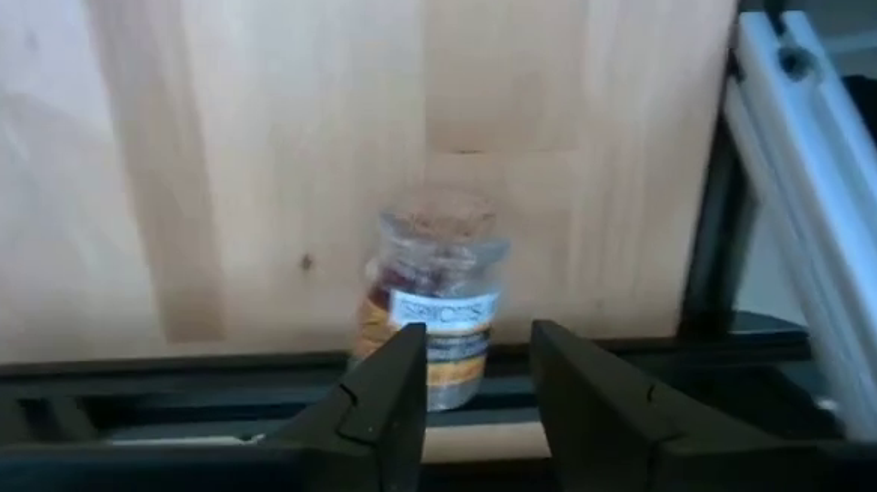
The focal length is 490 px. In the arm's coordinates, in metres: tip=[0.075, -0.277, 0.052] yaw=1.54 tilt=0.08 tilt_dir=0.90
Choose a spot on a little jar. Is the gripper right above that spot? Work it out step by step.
Little jar: at (433, 303)
Going straight down, the gripper lands at: (461, 287)
Gap right in the image ≈ -0.008 m
Gap up in the image ≈ -0.004 m
Image right, in the arm's axes = (cos(yaw), sin(yaw)) = (cos(1.54), sin(1.54)) = (0.031, 1.000)
Image up, in the arm's axes = (-sin(yaw), cos(yaw)) = (-1.000, 0.031)
Move = gap right × image right + gap up × image up = -0.008 × (0.031, 1.000) + (-0.004) × (-1.000, 0.031) = (0.004, -0.008) m
Goal = tip + move = (0.075, -0.277) + (0.004, -0.008) = (0.079, -0.285) m
Length of the move = √(0.004² + (-0.008)²) = 0.009 m
Lined up (within 0.02 m)? 0.009 < 0.02, so yes
